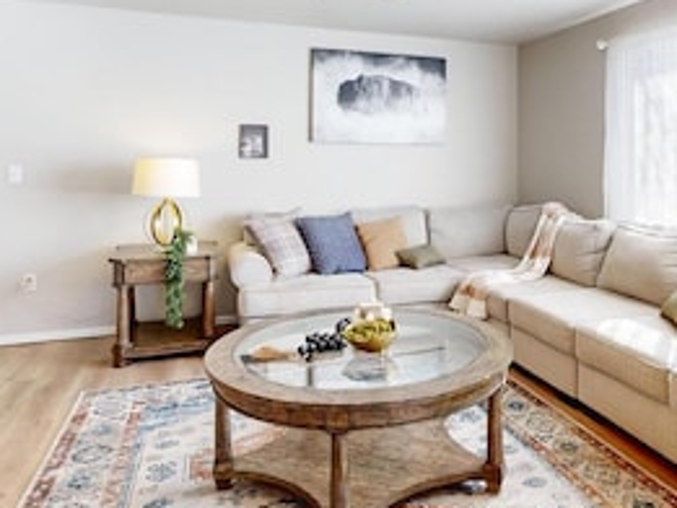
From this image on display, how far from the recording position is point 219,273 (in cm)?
467

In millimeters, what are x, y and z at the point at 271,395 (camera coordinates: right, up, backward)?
(-175, -417, -1903)

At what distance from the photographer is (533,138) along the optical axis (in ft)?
16.5

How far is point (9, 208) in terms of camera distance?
4.47m

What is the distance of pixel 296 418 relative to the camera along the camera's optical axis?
6.07ft

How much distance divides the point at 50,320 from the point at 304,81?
2.46 metres

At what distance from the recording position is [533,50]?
16.3 feet

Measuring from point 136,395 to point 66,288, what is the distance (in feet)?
4.81

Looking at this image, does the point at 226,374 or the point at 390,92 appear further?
the point at 390,92

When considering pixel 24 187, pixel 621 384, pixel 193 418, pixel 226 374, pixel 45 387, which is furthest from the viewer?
pixel 24 187

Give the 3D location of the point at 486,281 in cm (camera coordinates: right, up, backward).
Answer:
(98, -17, -385)

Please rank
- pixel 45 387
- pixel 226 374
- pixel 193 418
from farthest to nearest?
pixel 45 387 > pixel 193 418 > pixel 226 374

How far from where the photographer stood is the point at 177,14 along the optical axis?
451 centimetres

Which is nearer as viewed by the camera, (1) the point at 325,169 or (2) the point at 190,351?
(2) the point at 190,351

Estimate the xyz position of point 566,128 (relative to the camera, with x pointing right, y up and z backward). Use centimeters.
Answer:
(182, 99, -458)

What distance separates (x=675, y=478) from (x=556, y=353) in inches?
35.6

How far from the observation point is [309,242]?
4415mm

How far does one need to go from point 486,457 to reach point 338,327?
0.80 metres

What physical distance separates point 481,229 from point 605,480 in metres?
2.85

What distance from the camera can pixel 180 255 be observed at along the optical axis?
13.3 ft

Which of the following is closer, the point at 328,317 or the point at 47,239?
the point at 328,317

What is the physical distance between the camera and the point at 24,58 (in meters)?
4.39

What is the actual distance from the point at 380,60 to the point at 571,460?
353cm
